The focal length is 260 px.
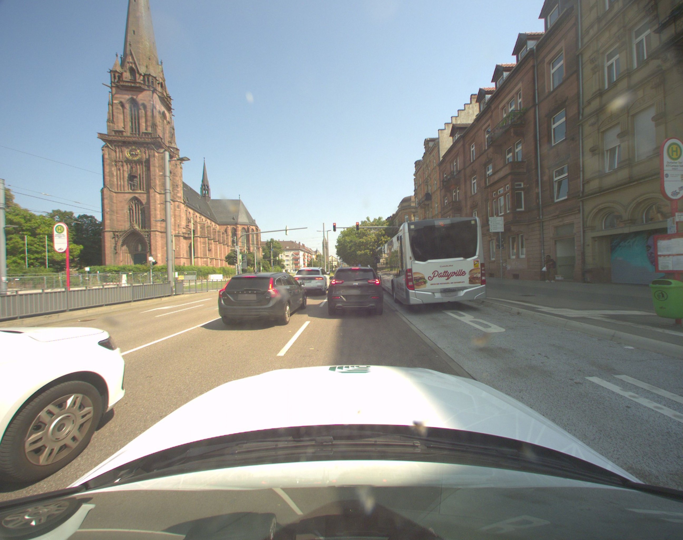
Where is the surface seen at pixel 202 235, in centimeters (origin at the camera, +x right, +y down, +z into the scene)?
(-4004, -901, 7097)

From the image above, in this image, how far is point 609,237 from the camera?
1387 centimetres

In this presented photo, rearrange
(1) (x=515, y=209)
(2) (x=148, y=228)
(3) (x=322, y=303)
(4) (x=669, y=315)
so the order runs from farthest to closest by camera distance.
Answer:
(2) (x=148, y=228)
(1) (x=515, y=209)
(3) (x=322, y=303)
(4) (x=669, y=315)

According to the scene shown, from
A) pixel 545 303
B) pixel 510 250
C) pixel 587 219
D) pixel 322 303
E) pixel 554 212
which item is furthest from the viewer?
pixel 510 250

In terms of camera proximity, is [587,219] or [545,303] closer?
[545,303]

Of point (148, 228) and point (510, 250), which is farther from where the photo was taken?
point (148, 228)

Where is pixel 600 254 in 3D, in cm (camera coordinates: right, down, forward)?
(1392, -75, 1399)

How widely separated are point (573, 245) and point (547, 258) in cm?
232

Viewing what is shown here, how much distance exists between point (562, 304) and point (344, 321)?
22.0 ft

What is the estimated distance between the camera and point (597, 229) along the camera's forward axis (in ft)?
45.9

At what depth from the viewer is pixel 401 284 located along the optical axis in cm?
839

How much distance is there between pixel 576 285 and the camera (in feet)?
43.7

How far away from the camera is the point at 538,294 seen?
444 inches

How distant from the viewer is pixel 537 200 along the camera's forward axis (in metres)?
17.7

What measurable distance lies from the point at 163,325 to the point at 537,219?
21.6 metres

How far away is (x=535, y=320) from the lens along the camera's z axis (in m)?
6.37

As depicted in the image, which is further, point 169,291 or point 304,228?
point 304,228

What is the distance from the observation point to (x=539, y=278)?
17641 mm

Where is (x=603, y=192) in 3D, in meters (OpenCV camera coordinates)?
(13.23, -3.88, 13.13)

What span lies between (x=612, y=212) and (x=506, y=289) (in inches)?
268

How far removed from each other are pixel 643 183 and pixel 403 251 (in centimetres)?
1238

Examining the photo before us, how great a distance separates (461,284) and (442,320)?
5.37ft

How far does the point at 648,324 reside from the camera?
5011 millimetres
